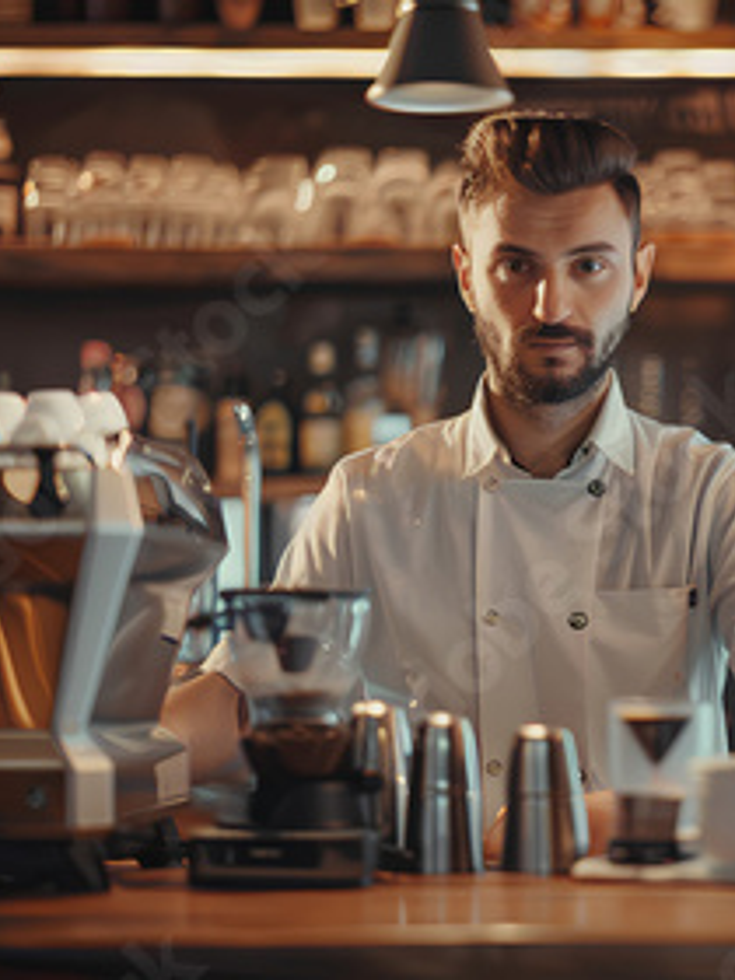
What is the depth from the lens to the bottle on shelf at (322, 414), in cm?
391.2
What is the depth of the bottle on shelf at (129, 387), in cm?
392.2
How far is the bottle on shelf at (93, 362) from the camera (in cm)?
383.8
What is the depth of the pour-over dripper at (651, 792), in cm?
156.6
